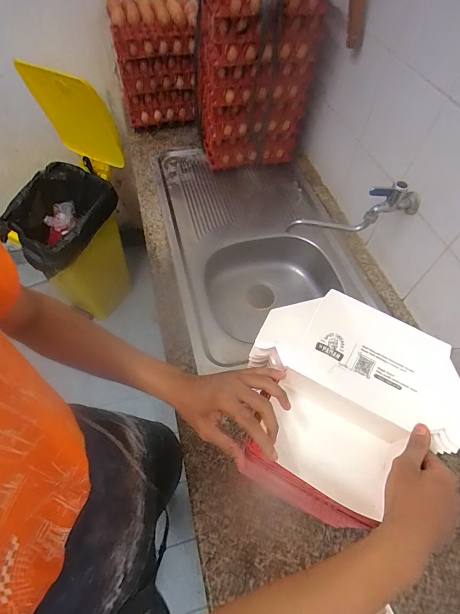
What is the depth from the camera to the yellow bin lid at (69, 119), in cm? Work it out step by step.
Edge pixels: (13, 60), (123, 167)
Real span across the line of sight ≈ 57.8 cm
Apparent span = √((123 - 13)² + (167 - 60)²) = 153 px
Focal length ≈ 330 px
Distance = focal length × real span / apparent span = 330 × 57.8 / 153 = 124.7 cm
